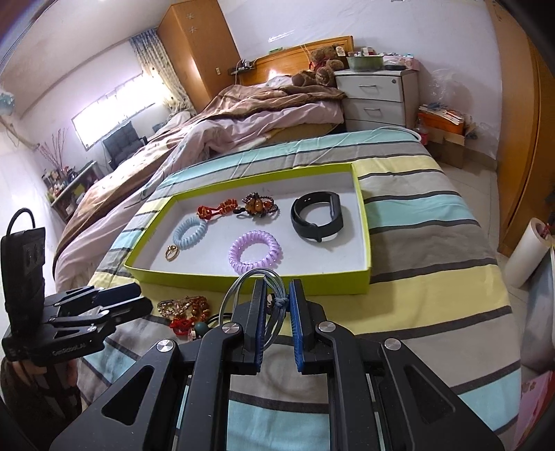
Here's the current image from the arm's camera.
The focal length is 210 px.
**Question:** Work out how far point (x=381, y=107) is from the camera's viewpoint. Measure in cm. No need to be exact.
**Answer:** 89 cm

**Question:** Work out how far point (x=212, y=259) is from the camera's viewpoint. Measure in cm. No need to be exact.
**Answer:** 23 cm

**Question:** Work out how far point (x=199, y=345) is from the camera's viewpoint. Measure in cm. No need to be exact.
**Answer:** 7 cm

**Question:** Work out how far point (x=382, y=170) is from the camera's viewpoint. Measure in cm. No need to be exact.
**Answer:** 26 cm

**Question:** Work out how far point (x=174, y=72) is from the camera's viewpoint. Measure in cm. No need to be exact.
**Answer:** 197 cm

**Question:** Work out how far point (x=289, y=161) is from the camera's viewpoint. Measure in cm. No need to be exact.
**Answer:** 35 cm

